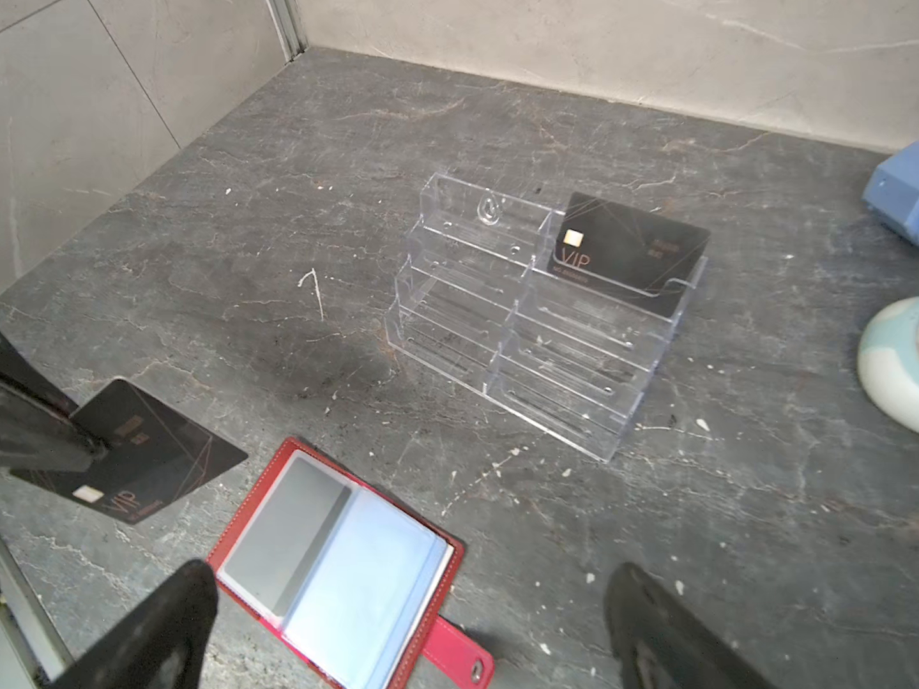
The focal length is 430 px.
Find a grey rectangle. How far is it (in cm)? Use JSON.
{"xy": [279, 547], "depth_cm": 30.1}
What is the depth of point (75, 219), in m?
0.64
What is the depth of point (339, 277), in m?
0.44
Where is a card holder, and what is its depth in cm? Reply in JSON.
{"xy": [436, 640], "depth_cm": 26.2}
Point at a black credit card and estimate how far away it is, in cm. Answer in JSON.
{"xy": [624, 251], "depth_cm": 28.6}
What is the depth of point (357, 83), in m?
0.65
